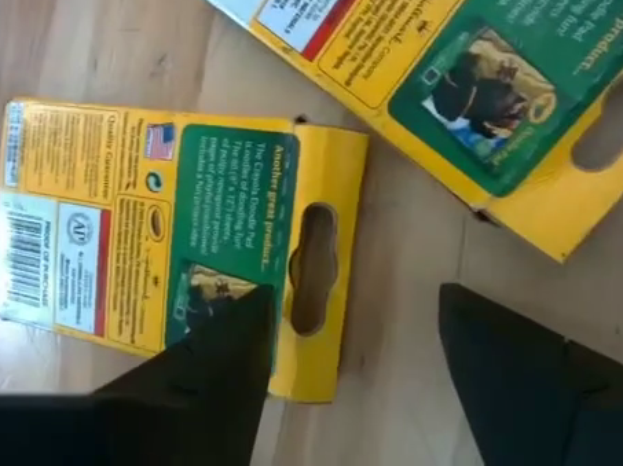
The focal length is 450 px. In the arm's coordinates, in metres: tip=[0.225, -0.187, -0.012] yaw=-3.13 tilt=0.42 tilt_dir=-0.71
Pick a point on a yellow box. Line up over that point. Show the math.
Yellow box: pixel (157, 200)
Going straight down, the gripper lands at: (362, 297)
Error right in the picture ≈ -0.056 m
Error up in the picture ≈ 0.025 m
Picture right, in the arm's axes = (cos(yaw), sin(yaw)) = (cos(-3.13), sin(-3.13)) = (-1.000, -0.012)
Picture up, in the arm's axes = (-sin(yaw), cos(yaw)) = (0.012, -1.000)
Move = error right × picture right + error up × picture up = -0.056 × (-1.000, -0.012) + 0.025 × (0.012, -1.000) = (0.056, -0.024) m
Target = tip + move = (0.225, -0.187) + (0.056, -0.024) = (0.281, -0.211) m
Length of the move = √(0.056² + (-0.024)²) = 0.061 m
Lined up before moving (within 0.02 m)? 0.061 ≥ 0.02, so no
